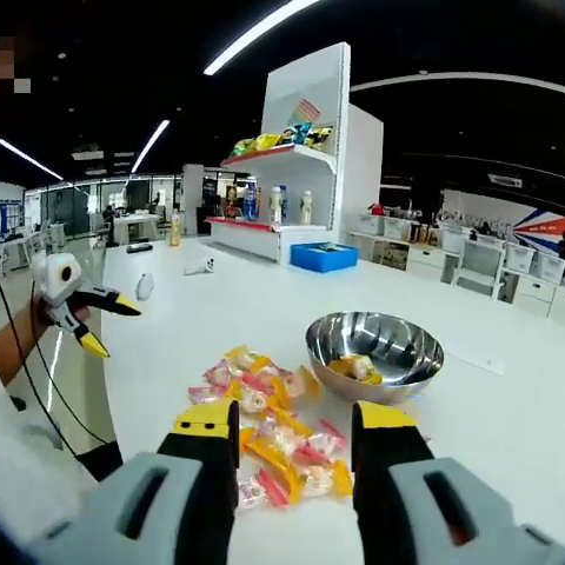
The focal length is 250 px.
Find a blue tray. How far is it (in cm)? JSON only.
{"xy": [306, 256], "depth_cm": 102.2}
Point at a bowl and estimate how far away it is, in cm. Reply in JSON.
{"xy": [405, 353], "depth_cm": 34.7}
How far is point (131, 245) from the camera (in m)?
1.308
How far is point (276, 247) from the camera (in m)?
1.073
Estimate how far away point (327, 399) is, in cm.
33.2
